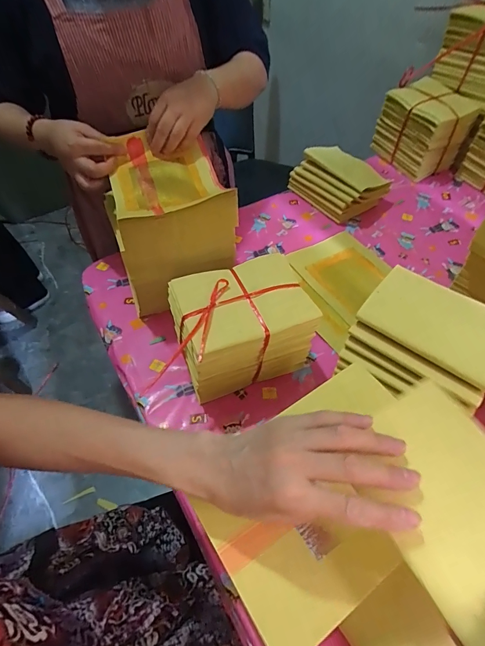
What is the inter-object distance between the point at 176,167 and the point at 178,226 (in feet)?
0.471

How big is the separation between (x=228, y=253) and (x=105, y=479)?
95.0 cm

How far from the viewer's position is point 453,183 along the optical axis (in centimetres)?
82.7

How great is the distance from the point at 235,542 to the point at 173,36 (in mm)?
740

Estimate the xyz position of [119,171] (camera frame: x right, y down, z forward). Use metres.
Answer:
(-0.185, -0.228, 0.555)

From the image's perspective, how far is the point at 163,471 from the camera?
29.4 centimetres

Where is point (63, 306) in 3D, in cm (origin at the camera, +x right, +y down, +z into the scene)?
(-79.7, -7.4, 163.9)

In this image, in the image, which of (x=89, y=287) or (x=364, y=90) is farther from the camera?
(x=364, y=90)

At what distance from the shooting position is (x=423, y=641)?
30.4 centimetres

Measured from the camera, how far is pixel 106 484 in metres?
1.156

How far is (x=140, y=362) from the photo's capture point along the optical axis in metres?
0.550

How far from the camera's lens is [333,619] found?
288 mm

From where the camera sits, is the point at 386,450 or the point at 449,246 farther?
the point at 449,246

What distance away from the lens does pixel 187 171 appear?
0.556 m

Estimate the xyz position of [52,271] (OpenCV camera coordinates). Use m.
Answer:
(-0.944, -0.258, 1.829)

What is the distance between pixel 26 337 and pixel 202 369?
1.320 m

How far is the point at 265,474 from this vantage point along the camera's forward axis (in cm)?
25.4

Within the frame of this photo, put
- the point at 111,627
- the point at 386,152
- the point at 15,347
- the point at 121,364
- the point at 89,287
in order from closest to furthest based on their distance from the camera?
the point at 111,627
the point at 121,364
the point at 89,287
the point at 386,152
the point at 15,347

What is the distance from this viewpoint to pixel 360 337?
464 millimetres

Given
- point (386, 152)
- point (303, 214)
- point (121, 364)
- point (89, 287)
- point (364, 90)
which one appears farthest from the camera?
point (364, 90)

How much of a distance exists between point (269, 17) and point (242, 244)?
3.547 feet

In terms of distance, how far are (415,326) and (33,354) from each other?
147.8cm

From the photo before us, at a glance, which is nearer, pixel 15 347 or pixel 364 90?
pixel 15 347
